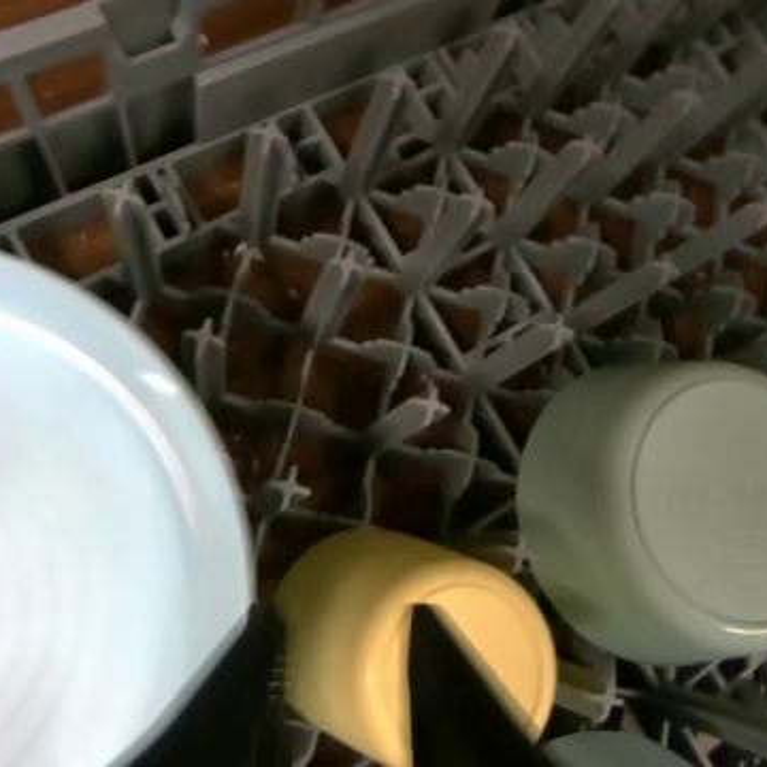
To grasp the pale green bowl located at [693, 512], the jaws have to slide right.
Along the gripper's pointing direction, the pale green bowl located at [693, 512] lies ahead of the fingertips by 4 in.
